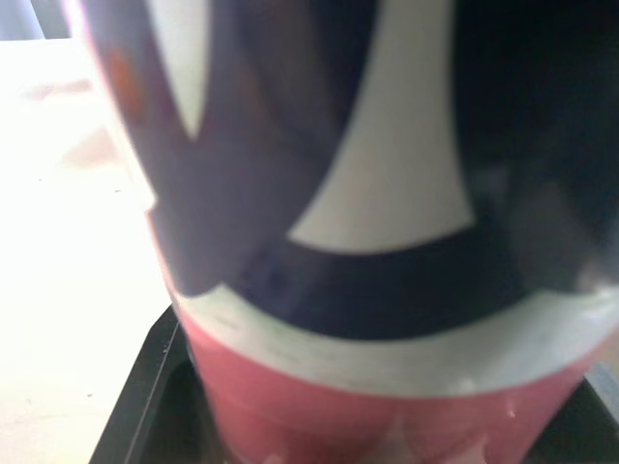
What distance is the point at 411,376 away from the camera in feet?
0.217

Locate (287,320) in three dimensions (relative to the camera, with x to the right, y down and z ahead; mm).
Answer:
(-4, 16, 67)

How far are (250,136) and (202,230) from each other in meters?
0.021

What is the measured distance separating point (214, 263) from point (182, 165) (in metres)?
0.018

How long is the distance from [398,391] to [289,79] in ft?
0.177

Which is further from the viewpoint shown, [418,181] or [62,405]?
[62,405]

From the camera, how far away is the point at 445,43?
4.6 centimetres

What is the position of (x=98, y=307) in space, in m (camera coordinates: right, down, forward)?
(-0.080, 0.029, 0.141)

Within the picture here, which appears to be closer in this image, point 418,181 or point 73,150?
point 418,181

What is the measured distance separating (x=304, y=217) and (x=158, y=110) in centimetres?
3.0

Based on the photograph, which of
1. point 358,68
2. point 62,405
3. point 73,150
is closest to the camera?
point 358,68

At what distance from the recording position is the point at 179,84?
0.186 ft

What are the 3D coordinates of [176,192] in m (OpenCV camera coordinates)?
(-0.024, -0.007, 0.068)

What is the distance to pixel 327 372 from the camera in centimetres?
6.6

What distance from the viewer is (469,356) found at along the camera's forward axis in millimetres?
67

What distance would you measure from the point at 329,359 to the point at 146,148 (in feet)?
0.164

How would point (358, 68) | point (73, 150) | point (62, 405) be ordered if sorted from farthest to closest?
point (73, 150), point (62, 405), point (358, 68)

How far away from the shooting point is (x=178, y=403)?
0.065m

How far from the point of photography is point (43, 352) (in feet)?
0.410

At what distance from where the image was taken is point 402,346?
65mm

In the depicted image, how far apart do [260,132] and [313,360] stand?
39 millimetres

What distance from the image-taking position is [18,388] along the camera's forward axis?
0.374ft
